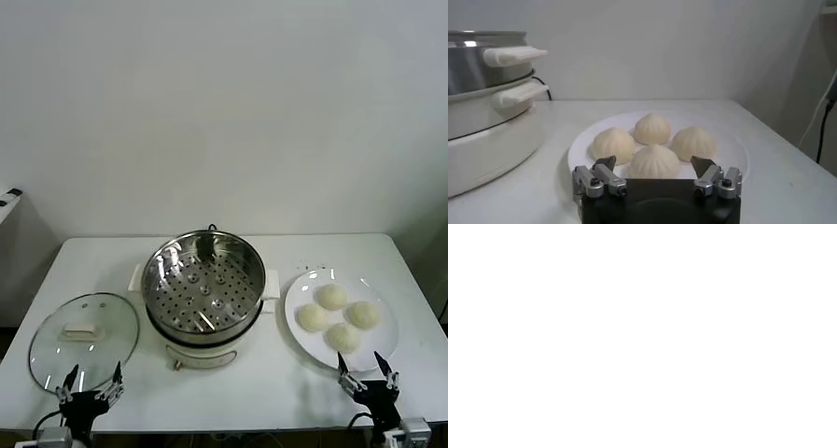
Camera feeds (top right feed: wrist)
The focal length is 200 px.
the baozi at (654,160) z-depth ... 0.289m
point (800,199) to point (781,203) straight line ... 0.034m
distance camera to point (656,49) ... 0.622m
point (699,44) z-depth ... 0.617m
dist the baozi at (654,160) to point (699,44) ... 0.459m
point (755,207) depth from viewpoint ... 0.271m
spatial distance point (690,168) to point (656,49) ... 0.407m
